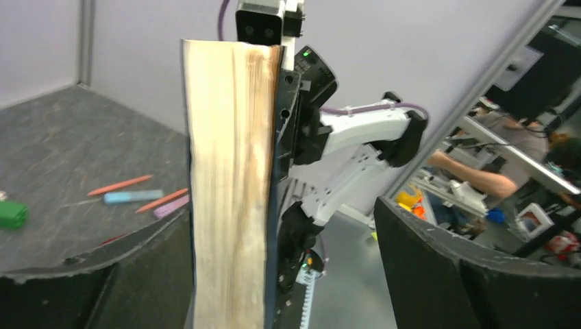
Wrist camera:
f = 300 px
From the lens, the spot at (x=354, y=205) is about 97.5 centimeters away.
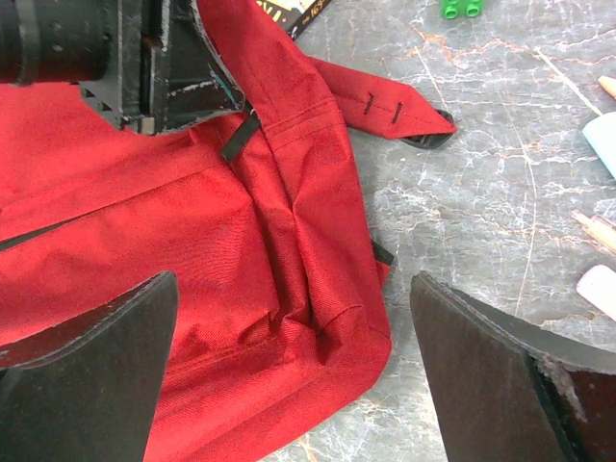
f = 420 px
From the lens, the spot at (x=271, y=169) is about 31.4 centimeters away.
